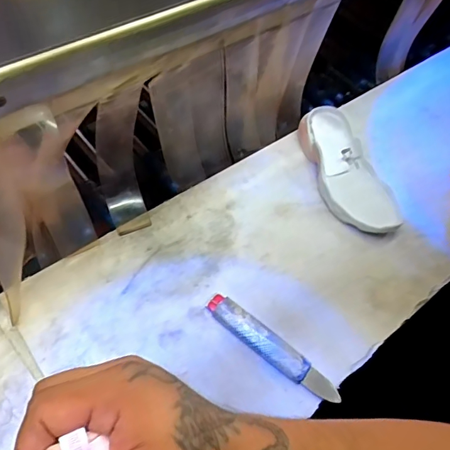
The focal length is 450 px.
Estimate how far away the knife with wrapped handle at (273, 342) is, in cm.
47.9
